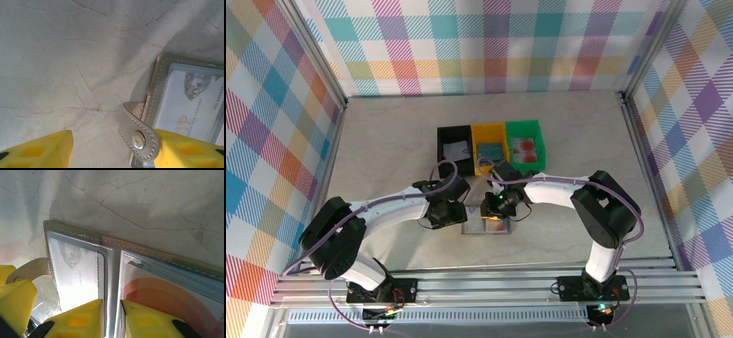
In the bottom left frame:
[request] How much left-right adjustment before the fingers are lined up with the reddish-pink card at <164, 306>?
1: 2.9 centimeters right 2: 2.9 centimeters left
[reply] 1
[request] Estimate the distance between the camera and the reddish-pink card at <164, 306>.
1: 1.7 centimeters 2: 0.8 centimeters 3: 7.6 centimeters 4: 3.6 centimeters
[reply] 3
